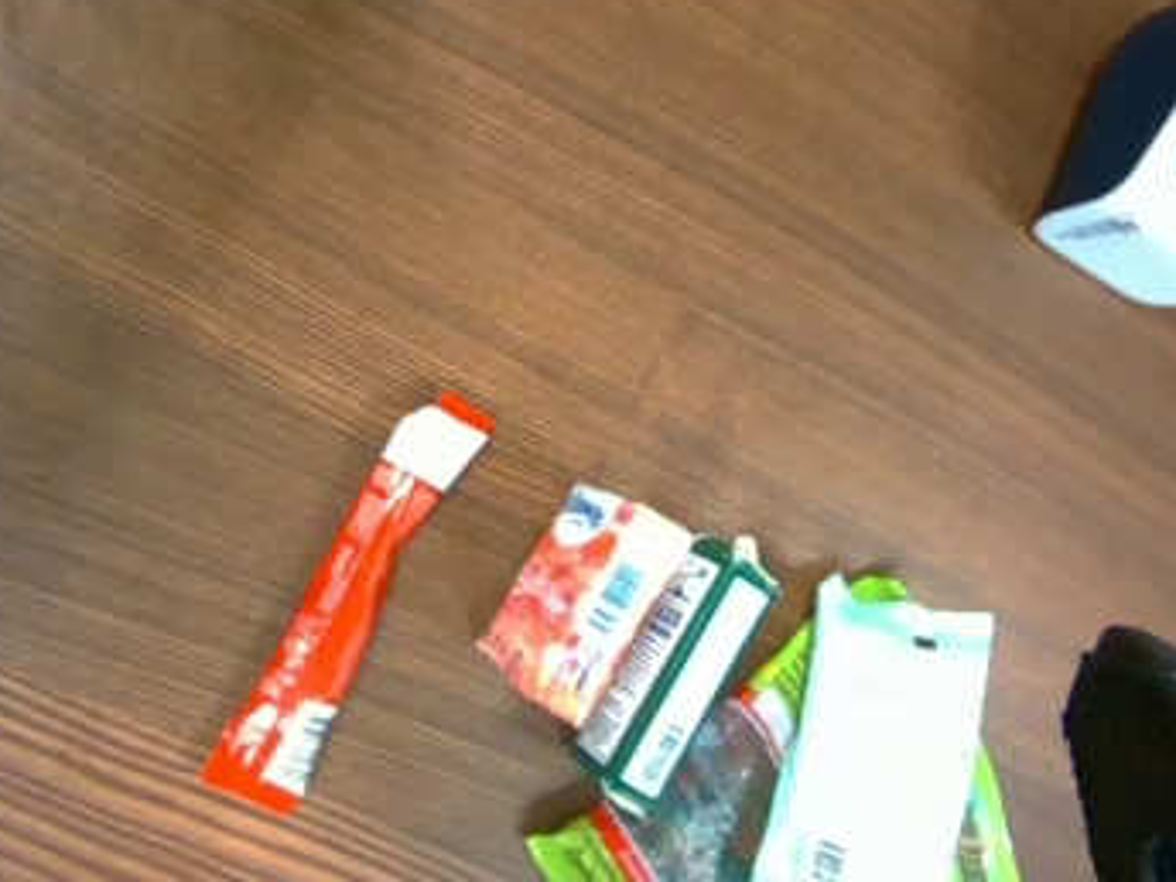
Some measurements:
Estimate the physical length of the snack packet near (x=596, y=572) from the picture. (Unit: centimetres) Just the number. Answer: 7.4
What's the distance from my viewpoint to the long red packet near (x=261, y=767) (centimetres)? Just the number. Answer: 37.4
